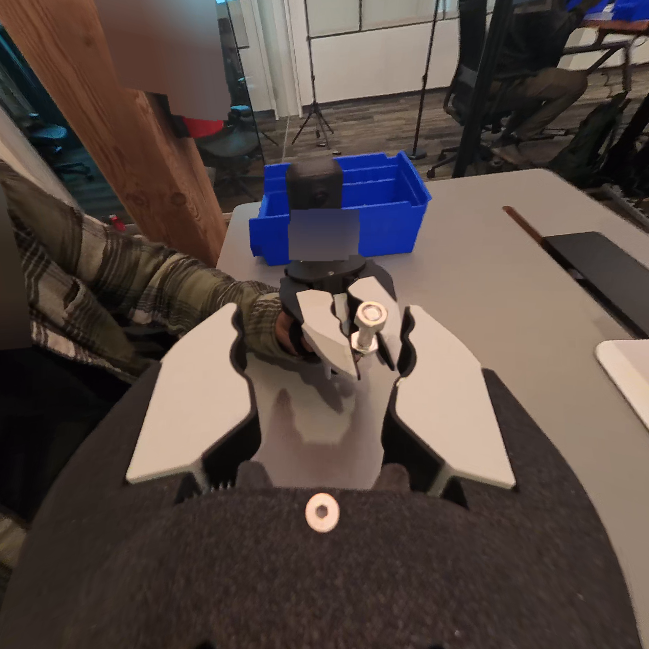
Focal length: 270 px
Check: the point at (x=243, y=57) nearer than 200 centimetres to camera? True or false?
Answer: false
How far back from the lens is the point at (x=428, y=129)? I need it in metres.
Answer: 3.135 metres
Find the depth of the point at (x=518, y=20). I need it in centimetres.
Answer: 146.0 centimetres
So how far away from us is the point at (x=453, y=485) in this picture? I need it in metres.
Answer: 0.060 metres
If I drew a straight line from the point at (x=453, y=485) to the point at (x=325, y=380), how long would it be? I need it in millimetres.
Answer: 286 millimetres
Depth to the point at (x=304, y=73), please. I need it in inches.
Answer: 151.3 inches
